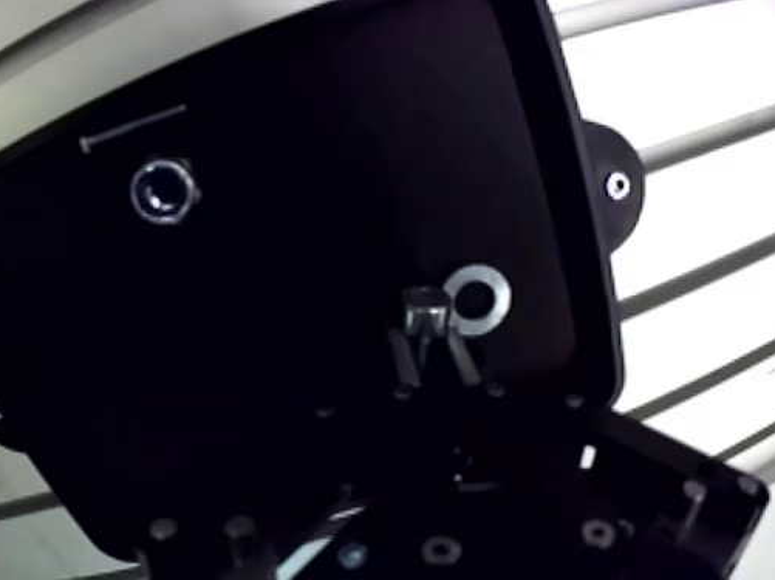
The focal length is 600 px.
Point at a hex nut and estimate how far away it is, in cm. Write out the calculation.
Pixel: (163, 192)
Opposite edges: (148, 161), (179, 222)
Size in the image = sqrt((179 - 148)^2 + (222 - 161)^2) = 68 px
Physical size: about 1.9 cm
Depth = focal length * physical size / size in the image = 600 * 1.9 / 68 = 16.8 cm
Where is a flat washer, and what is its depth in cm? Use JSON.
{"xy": [483, 300], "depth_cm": 17.7}
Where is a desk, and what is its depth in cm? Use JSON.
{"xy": [716, 78], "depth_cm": 15.9}
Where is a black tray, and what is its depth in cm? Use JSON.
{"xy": [282, 362], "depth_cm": 18.0}
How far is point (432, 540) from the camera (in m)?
0.082
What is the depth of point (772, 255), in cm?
18.5
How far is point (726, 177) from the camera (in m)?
0.172
